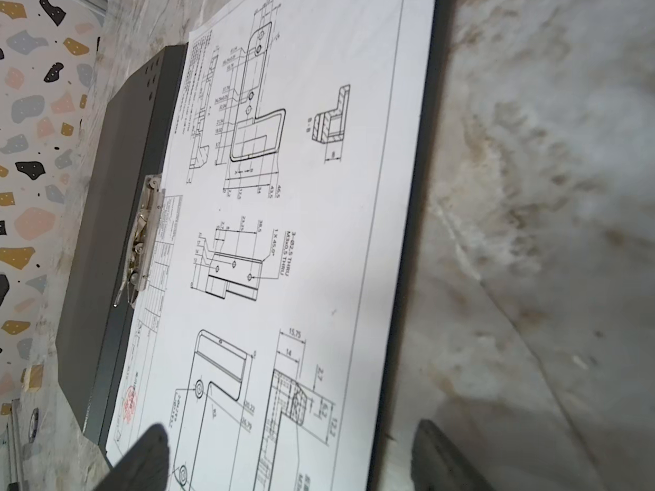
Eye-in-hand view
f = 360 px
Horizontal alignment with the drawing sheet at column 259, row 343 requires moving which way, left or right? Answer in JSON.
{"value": "left"}

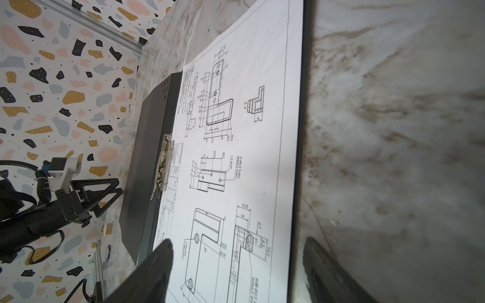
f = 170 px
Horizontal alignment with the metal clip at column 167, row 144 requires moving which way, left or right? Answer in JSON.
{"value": "left"}

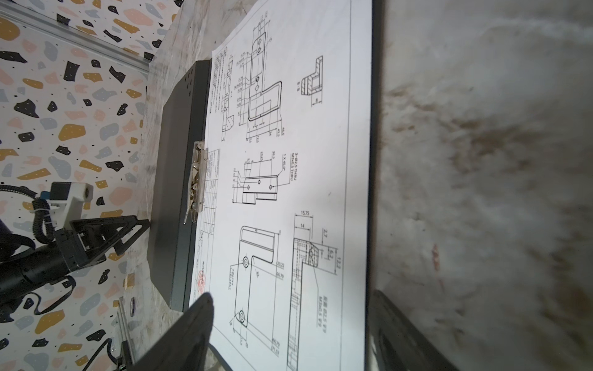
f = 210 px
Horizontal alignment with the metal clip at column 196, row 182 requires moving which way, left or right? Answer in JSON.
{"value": "left"}

